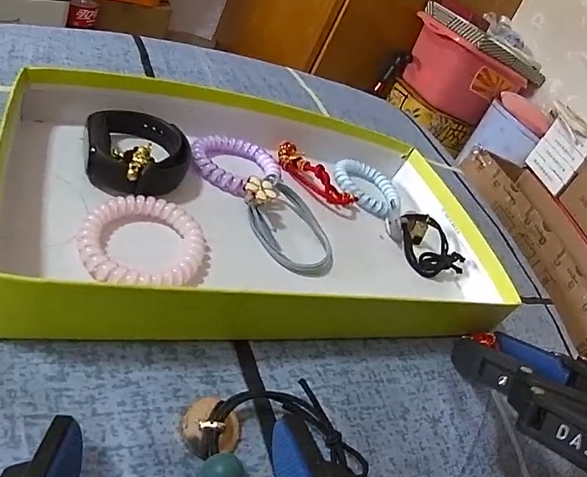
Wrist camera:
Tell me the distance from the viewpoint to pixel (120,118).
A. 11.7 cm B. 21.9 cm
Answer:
B
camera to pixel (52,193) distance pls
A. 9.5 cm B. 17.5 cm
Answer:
B
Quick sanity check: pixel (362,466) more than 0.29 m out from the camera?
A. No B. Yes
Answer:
A
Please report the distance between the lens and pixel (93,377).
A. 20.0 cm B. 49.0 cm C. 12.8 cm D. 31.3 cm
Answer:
C
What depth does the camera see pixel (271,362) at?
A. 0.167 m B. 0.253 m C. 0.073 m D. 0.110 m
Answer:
A
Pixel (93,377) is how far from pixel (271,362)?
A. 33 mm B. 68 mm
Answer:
B
